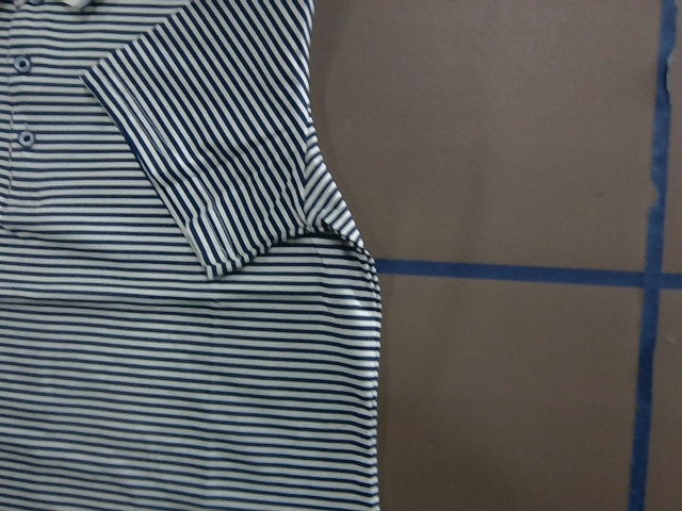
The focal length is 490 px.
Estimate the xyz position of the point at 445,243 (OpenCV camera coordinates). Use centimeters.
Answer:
(6.6, -0.7, 31.2)

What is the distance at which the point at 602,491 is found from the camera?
0.30 metres

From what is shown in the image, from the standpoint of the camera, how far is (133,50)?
0.32 meters

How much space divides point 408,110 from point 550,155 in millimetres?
93

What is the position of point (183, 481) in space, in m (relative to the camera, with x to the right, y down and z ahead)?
(-0.102, 0.147, 0.318)

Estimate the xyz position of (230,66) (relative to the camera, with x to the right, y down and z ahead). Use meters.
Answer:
(-0.073, -0.122, 0.321)

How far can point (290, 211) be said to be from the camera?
0.31 m

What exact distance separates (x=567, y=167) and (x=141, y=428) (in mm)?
320

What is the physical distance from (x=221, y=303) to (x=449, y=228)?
15.4cm

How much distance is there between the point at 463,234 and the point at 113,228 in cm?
22.7

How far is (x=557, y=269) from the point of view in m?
0.30

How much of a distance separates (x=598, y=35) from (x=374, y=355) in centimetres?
24.3

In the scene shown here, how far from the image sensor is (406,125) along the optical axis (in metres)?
0.32

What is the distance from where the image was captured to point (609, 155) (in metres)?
0.30

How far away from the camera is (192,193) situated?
0.32m

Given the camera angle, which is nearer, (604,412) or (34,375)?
(604,412)

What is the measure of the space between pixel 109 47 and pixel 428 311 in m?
0.27

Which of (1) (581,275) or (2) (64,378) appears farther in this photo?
(2) (64,378)

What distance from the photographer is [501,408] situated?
0.31 metres

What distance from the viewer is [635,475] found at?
0.985 feet
